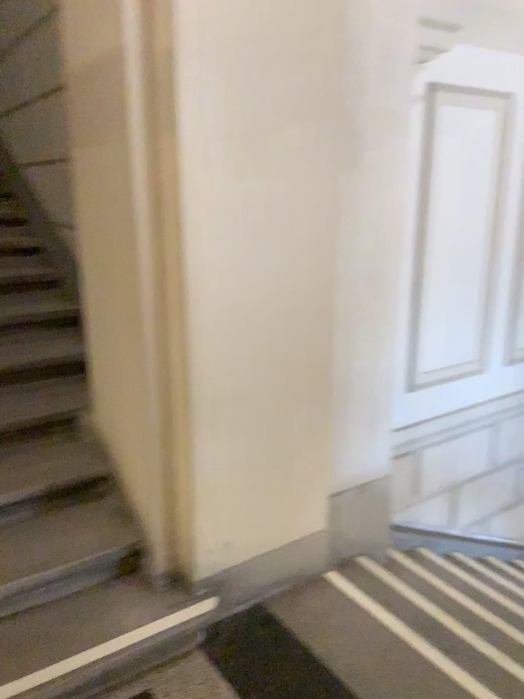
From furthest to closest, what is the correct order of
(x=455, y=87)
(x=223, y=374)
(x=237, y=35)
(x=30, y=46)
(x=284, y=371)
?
1. (x=30, y=46)
2. (x=455, y=87)
3. (x=284, y=371)
4. (x=223, y=374)
5. (x=237, y=35)

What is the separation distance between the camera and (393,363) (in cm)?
259

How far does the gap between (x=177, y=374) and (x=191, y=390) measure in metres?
0.07

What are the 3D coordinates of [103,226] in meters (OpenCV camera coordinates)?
(-0.50, -0.38, 1.84)

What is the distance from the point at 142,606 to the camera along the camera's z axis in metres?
1.88

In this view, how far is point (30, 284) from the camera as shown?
10.4 feet

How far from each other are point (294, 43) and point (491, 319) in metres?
2.13

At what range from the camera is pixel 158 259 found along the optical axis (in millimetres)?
1666

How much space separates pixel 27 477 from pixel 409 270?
6.27 feet

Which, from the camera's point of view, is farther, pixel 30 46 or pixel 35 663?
pixel 30 46

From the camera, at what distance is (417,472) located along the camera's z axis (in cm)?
325

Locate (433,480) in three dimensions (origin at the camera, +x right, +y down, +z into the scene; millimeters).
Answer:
(983, 766, 3365)

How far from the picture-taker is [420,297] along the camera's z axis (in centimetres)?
294

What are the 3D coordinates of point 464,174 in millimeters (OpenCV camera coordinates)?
(1010, -868, 2939)

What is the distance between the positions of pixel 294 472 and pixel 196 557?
443mm

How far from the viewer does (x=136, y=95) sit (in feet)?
5.10

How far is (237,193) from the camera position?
1.71 meters

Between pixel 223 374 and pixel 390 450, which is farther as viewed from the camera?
pixel 390 450

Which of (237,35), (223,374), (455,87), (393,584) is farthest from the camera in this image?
(455,87)

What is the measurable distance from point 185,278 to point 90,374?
2.49 ft

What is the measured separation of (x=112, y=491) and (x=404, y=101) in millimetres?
1857

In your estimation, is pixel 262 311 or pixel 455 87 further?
pixel 455 87

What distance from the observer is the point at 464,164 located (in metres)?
2.92
